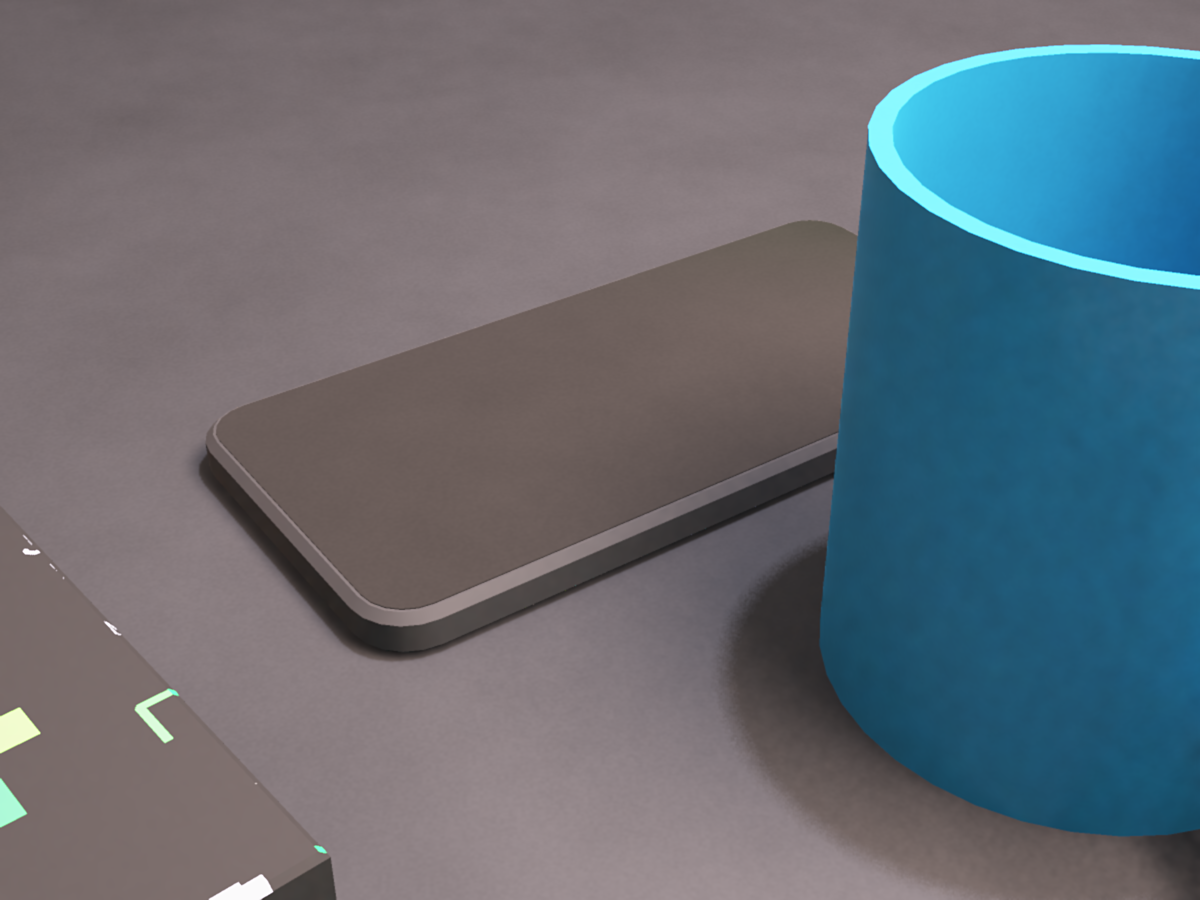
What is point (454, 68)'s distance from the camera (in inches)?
17.72

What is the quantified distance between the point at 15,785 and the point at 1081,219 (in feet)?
0.55

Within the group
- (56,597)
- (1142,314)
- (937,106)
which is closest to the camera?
(1142,314)

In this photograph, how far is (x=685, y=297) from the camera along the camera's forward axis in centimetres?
32.1

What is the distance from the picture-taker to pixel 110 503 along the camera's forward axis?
0.28m

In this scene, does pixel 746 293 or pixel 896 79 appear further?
pixel 896 79

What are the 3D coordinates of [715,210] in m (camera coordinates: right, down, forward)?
(0.027, -0.056, 0.374)

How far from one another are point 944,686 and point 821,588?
47 mm

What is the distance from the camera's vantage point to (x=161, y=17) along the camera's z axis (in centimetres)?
48.6

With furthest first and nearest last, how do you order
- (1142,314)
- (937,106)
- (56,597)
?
(937,106), (56,597), (1142,314)

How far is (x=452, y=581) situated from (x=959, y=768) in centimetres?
8.0

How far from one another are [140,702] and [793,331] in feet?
0.55

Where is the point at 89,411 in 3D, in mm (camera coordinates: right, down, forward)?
(-96, -7, 302)

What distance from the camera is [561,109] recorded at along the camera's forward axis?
42.5cm

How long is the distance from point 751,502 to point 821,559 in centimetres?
1.6

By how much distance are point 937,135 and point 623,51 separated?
0.25m

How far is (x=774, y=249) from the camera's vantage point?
339 millimetres

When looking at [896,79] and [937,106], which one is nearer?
[937,106]

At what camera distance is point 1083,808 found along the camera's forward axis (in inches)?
8.33

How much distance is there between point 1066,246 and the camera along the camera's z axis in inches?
9.61

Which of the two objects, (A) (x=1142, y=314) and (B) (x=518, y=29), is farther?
(B) (x=518, y=29)

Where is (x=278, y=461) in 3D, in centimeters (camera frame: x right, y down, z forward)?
(-5.5, 0.2, 27.3)

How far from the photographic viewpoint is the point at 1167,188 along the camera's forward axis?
9.30 inches
